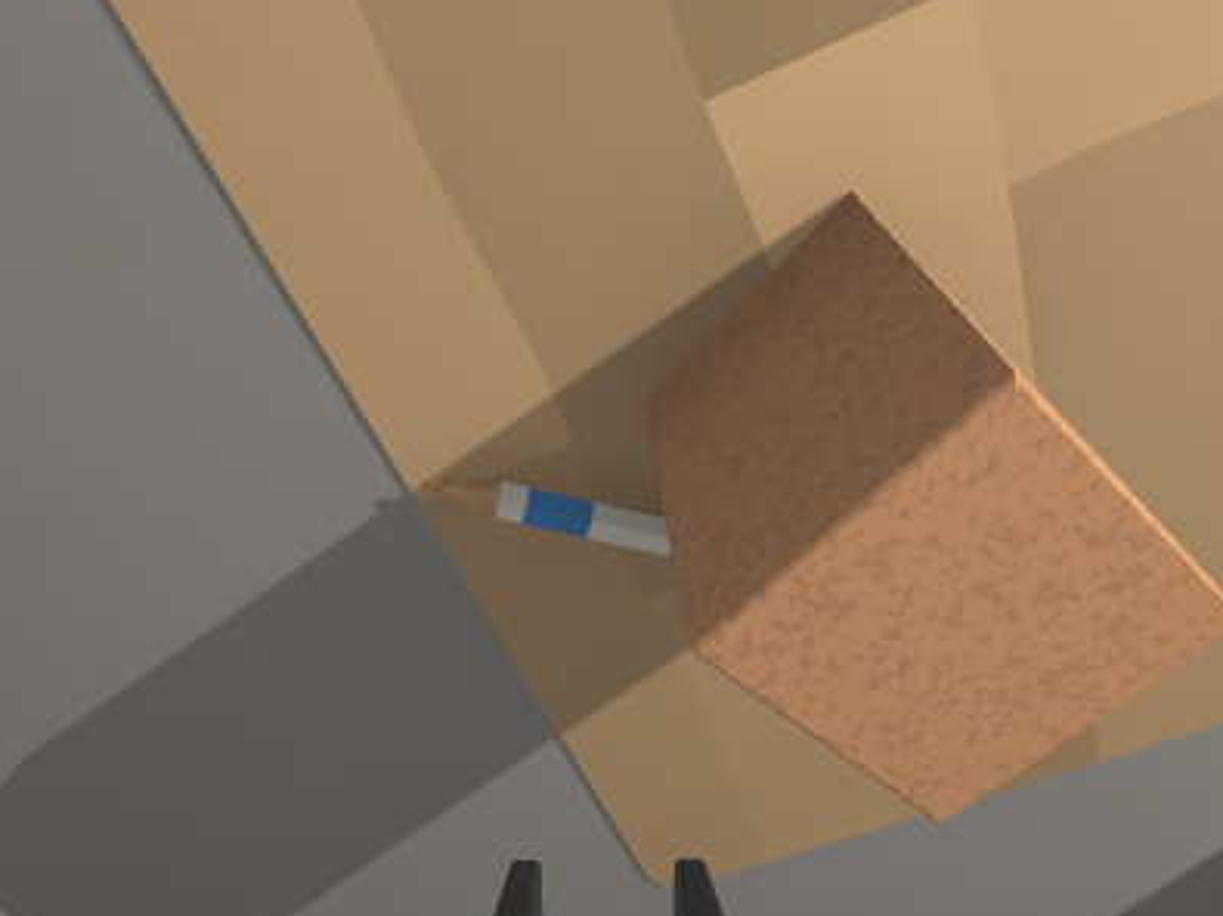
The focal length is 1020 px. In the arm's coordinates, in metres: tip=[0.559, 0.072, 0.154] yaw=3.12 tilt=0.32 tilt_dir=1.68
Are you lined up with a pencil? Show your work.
Pencil: pixel (558, 512)
Where the gripper would land: (584, 531)
Gap right in the picture ≈ -0.006 m
Gap up in the picture ≈ 0.005 m
Picture right, in the arm's axes = (cos(yaw), sin(yaw)) = (cos(3.12), sin(3.12)) = (-1.000, 0.022)
Picture up, in the arm's axes = (-sin(yaw), cos(yaw)) = (-0.022, -1.000)
Move = gap right × picture right + gap up × picture up = -0.006 × (-1.000, 0.022) + 0.005 × (-0.022, -1.000) = (0.006, -0.005) m
Goal = tip + move = (0.559, 0.072) + (0.006, -0.005) = (0.565, 0.067) m
Distance to move = √(0.006² + (-0.005)²) = 0.008 m
Lined up (within 0.02 m)? 0.008 < 0.02, so yes
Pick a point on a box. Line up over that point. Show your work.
Box: pixel (908, 527)
Where the gripper would land: (584, 531)
Gap right in the picture ≈ 0.046 m
Gap up in the picture ≈ 0.052 m
Picture right, in the arm's axes = (cos(yaw), sin(yaw)) = (cos(3.12), sin(3.12)) = (-1.000, 0.022)
Picture up, in the arm's axes = (-sin(yaw), cos(yaw)) = (-0.022, -1.000)
Move = gap right × picture right + gap up × picture up = 0.046 × (-1.000, 0.022) + 0.052 × (-0.022, -1.000) = (-0.047, -0.051) m
Goal = tip + move = (0.559, 0.072) + (-0.047, -0.051) = (0.512, 0.021) m
Distance to move = √((-0.047)² + (-0.051)²) = 0.069 m
Lined up before the move (within 0.02 m)? 0.069 ≥ 0.02, so no
